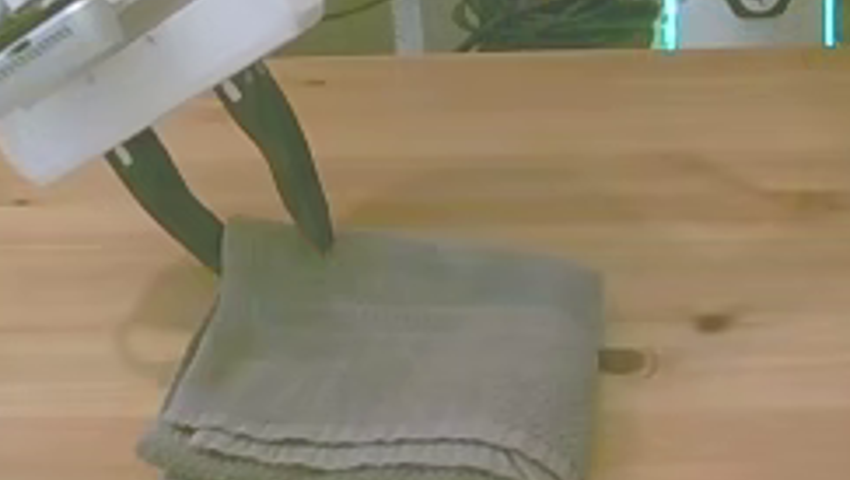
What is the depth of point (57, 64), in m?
0.691
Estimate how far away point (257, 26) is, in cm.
64.6
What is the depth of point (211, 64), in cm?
66.2
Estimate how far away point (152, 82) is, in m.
0.676
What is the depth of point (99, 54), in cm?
67.8
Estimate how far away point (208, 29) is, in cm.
65.4
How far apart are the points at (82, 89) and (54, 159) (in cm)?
4.8
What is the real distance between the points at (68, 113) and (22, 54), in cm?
3.6
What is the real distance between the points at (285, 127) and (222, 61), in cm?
4.7
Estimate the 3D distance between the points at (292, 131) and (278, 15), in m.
0.072
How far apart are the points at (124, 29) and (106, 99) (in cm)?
4.0
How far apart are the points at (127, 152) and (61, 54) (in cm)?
5.9
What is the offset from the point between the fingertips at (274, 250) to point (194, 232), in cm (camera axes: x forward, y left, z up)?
0.3, 4.3, 0.9
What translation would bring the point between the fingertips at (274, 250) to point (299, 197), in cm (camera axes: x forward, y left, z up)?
-3.2, -1.9, 2.8
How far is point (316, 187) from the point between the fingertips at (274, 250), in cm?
4.8
